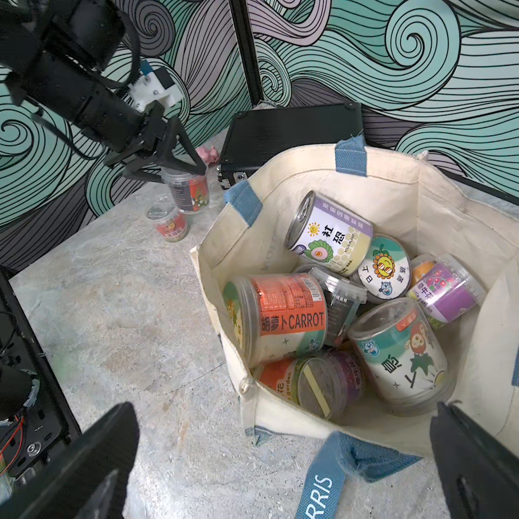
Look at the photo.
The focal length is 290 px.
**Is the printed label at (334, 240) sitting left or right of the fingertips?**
Right.

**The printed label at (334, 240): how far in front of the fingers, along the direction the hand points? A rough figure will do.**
24 cm.

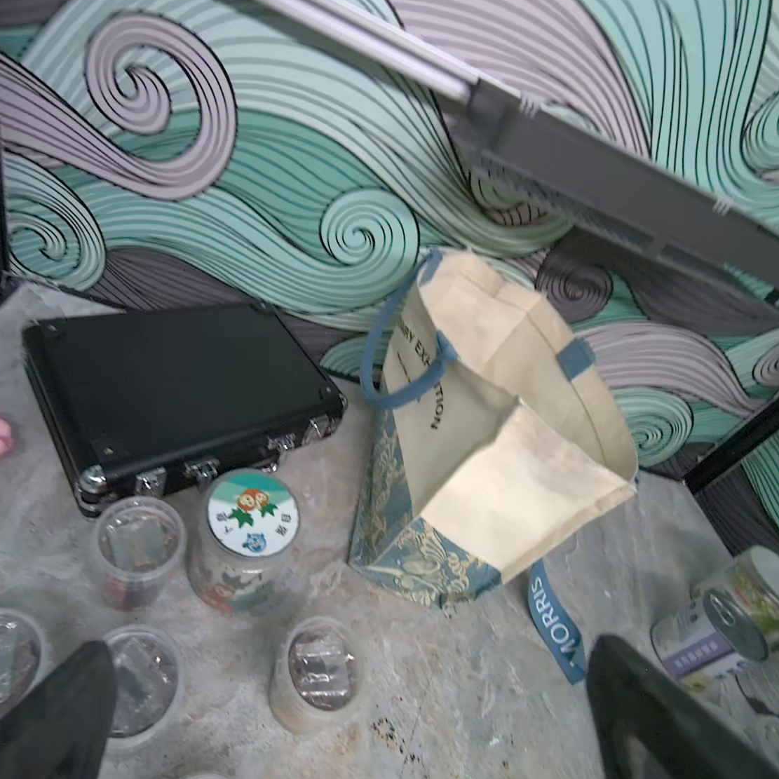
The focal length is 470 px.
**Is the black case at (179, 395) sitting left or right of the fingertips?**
Left.

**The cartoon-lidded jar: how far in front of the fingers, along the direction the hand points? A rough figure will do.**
22 cm.

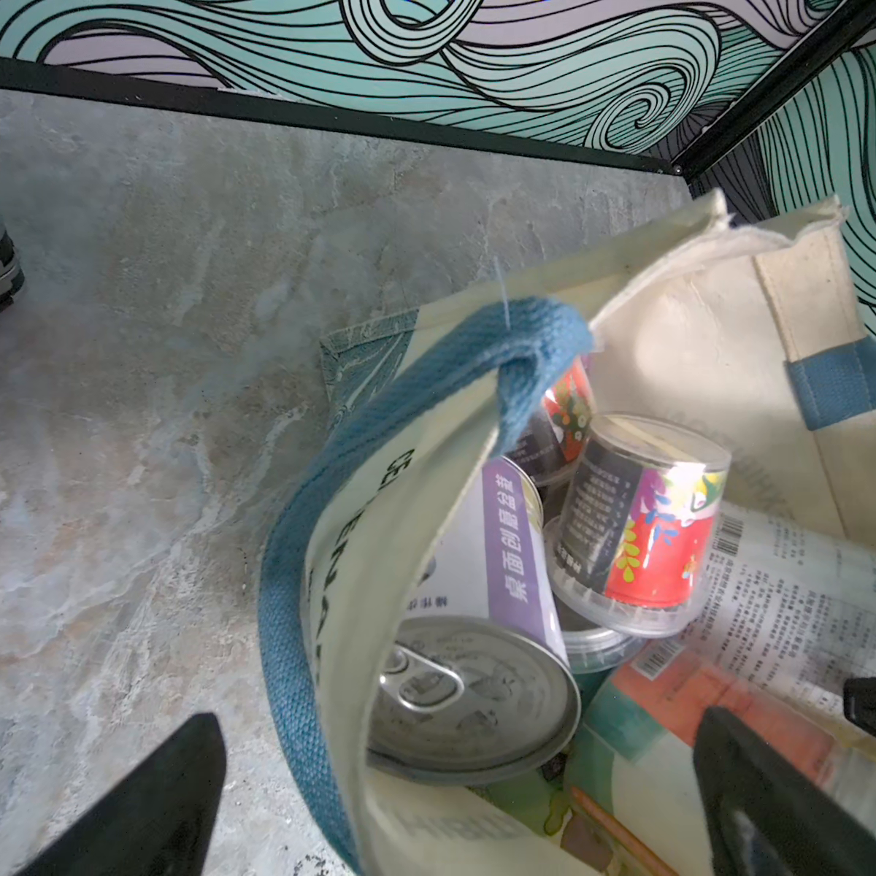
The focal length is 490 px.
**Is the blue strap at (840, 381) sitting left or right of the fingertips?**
Right.

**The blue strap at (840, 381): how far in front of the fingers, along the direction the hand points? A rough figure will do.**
19 cm.

